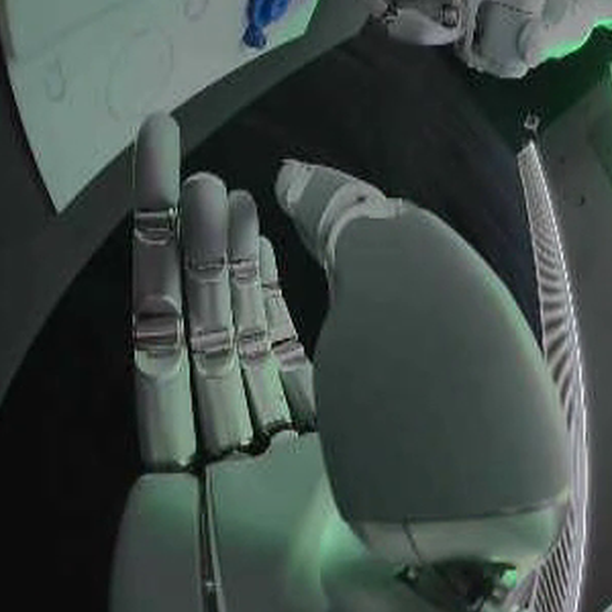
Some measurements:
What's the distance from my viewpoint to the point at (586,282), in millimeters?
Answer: I'd estimate 1356 millimeters.
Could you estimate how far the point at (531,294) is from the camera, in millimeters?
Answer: 1546 millimeters, roughly.
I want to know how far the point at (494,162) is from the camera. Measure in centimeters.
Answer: I'd estimate 187 centimeters.
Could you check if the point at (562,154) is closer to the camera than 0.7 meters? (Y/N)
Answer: N
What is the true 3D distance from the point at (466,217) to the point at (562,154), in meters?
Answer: approx 1.89 meters
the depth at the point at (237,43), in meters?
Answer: 0.24 meters from the camera.
